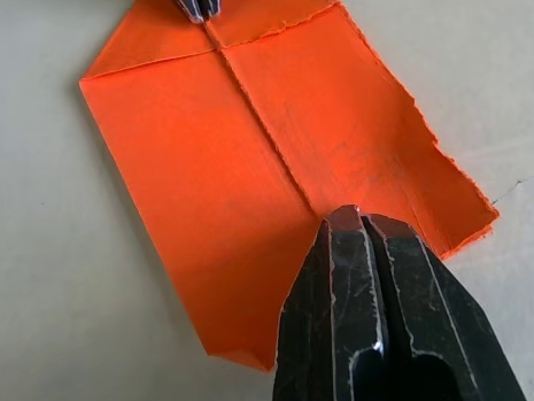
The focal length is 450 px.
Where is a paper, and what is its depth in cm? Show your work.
Location: (256, 121)
Endpoints: (142, 219), (371, 50)
Span in pixels = √((371 − 142)² + (219 − 50)²) = 285 px
True span ≈ 7.5 cm
Depth = focal length × true span ÷ span in pixels = 450 × 7.5 ÷ 285 = 11.8 cm
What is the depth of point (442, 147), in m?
0.116
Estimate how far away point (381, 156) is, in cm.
11.4
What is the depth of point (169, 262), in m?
0.101
